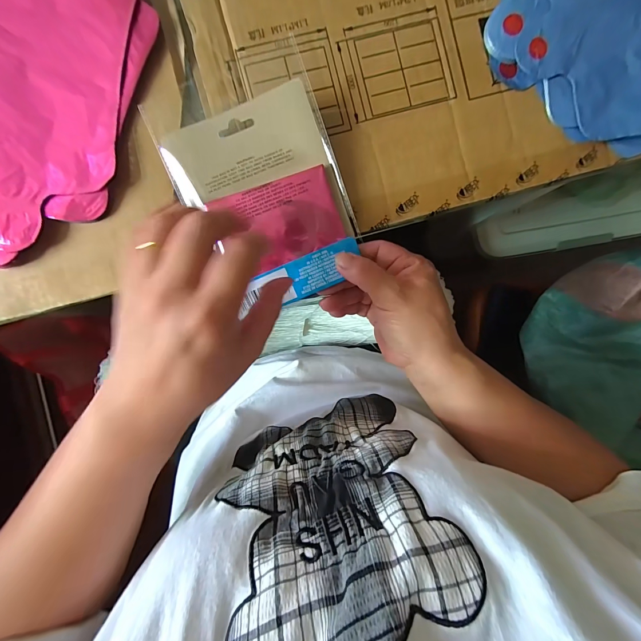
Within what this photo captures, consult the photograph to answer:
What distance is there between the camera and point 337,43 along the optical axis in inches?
10.05

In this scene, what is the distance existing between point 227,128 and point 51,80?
0.139 m

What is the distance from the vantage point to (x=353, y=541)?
5.97 inches

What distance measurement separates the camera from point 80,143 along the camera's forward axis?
24.2cm

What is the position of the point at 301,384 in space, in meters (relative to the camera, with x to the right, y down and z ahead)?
(-0.020, 0.067, 0.338)

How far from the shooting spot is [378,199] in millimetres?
261

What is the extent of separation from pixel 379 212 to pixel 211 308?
0.168 metres

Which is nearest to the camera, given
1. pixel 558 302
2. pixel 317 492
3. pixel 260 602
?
pixel 260 602

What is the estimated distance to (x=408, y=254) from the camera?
9.90 inches

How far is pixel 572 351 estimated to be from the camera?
1.617ft

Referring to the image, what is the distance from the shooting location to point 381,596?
0.411 feet

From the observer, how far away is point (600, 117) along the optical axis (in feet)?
0.851

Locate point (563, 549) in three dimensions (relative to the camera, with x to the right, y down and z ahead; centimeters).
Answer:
(11.0, 10.4, 14.5)

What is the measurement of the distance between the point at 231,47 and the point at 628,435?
0.665 m

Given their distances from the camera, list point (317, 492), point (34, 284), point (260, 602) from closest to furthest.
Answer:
1. point (260, 602)
2. point (317, 492)
3. point (34, 284)

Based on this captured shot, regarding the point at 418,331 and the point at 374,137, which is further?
the point at 374,137

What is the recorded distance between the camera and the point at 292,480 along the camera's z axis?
0.199 metres

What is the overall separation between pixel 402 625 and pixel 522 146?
32.5 centimetres

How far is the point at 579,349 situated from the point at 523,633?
491mm

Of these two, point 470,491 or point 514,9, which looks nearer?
point 470,491

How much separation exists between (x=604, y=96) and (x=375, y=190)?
7.91 inches

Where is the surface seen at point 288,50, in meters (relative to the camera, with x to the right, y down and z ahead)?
(-0.026, -0.214, 0.253)

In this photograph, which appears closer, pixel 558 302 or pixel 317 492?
pixel 317 492
